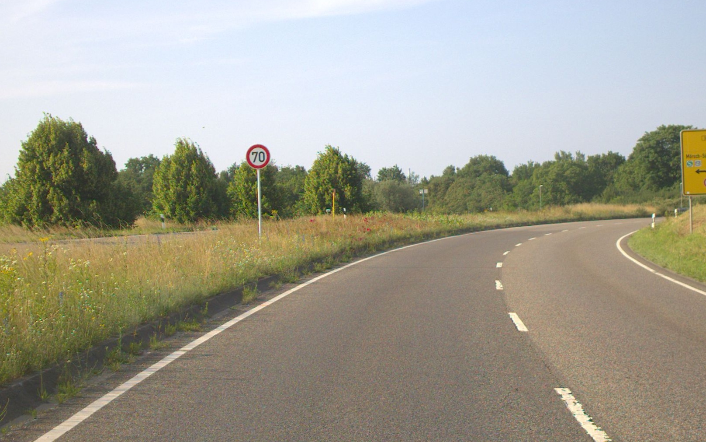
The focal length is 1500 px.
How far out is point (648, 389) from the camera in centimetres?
1277

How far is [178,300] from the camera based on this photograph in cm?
1886

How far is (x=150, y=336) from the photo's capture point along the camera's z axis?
52.5ft

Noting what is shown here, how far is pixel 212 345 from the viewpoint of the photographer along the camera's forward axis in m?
16.2

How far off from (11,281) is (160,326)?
89.0 inches

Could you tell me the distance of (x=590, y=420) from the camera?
10945mm

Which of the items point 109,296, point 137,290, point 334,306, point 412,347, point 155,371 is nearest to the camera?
point 155,371

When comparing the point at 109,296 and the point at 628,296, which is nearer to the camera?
the point at 109,296

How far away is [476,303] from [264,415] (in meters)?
12.6

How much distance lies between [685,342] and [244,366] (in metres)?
5.64

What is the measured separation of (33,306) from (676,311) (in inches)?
419

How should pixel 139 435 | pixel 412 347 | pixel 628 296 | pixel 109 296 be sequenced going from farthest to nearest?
pixel 628 296 → pixel 109 296 → pixel 412 347 → pixel 139 435

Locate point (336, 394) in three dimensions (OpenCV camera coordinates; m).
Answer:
(-0.13, 1.40, 12.25)

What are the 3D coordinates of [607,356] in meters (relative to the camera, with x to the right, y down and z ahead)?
(2.64, 1.39, 15.48)

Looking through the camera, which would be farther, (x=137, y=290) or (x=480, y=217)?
(x=480, y=217)

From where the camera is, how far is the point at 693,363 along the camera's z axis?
1493 centimetres

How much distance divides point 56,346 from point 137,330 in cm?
321

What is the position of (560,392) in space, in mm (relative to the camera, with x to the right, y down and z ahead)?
(1750, 1432, 12620)

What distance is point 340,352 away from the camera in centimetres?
1581

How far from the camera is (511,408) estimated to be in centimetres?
1161

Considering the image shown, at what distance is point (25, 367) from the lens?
11815mm

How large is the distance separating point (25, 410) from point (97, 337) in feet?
12.0

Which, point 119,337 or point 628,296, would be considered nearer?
point 119,337
